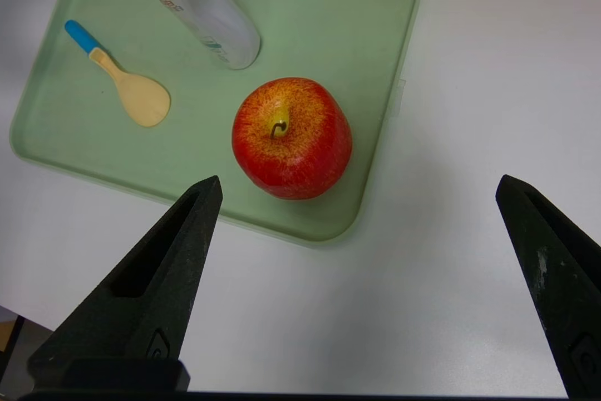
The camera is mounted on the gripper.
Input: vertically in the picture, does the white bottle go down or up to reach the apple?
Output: down
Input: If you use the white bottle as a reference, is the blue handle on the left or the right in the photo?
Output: left
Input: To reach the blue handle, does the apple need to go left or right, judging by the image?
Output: left
